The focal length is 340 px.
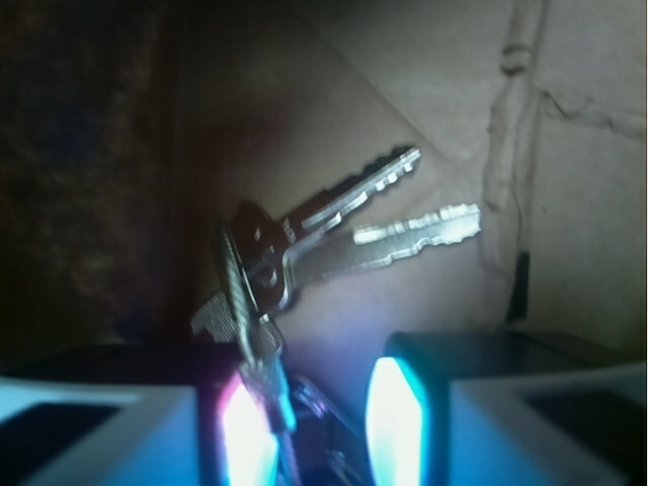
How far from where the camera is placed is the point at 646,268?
5.8cm
